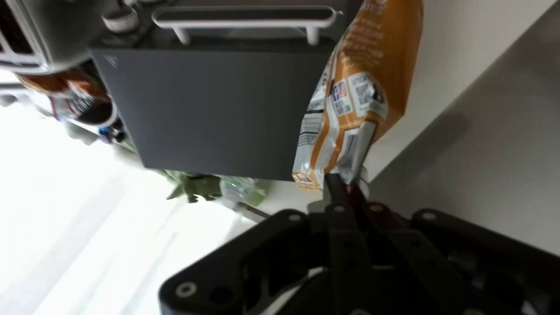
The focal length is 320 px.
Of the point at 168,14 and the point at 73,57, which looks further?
the point at 73,57

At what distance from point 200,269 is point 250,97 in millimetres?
333

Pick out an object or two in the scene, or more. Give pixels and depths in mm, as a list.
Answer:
- packet [372, 65]: 157 mm

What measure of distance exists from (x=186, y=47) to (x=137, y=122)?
0.164 metres

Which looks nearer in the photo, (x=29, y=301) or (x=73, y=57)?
(x=73, y=57)

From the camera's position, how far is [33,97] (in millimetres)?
691

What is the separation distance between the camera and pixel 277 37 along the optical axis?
0.364 m

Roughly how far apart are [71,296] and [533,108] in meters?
1.398

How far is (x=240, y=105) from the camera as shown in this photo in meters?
0.418

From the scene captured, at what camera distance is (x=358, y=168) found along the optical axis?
157mm

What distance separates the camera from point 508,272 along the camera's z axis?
98mm

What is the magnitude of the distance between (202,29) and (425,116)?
0.429m

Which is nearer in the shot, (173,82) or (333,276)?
(333,276)

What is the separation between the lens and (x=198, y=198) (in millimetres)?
881

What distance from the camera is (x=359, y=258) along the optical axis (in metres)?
0.091

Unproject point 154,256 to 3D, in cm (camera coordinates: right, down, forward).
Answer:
(-33.9, 26.0, 85.6)

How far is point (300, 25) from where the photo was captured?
323 millimetres

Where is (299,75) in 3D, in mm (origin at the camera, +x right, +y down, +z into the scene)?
(20, -97, 371)
